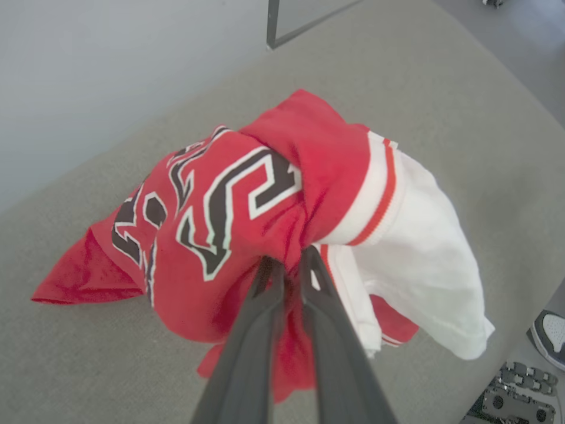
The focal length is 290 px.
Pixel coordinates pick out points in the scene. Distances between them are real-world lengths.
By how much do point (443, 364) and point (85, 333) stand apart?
0.38m

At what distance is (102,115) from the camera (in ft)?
1.53

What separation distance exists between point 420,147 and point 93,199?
0.41 meters

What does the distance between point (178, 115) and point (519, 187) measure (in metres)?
0.49

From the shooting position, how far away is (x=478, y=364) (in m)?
0.33

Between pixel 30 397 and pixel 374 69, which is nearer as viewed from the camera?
pixel 30 397

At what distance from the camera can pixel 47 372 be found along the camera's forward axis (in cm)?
27.2

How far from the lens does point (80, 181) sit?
337 mm

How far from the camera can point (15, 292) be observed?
0.29 m

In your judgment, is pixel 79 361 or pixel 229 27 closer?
pixel 79 361

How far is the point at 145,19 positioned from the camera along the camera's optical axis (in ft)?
1.24

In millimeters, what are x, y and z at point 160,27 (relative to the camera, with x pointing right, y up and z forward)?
(-172, 260, 401)

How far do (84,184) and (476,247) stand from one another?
1.611 ft

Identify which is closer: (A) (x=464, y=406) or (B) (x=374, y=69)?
(A) (x=464, y=406)

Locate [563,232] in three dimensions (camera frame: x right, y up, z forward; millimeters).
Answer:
(419, -32, 400)

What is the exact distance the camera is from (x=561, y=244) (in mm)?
393

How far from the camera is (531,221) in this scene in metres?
0.40
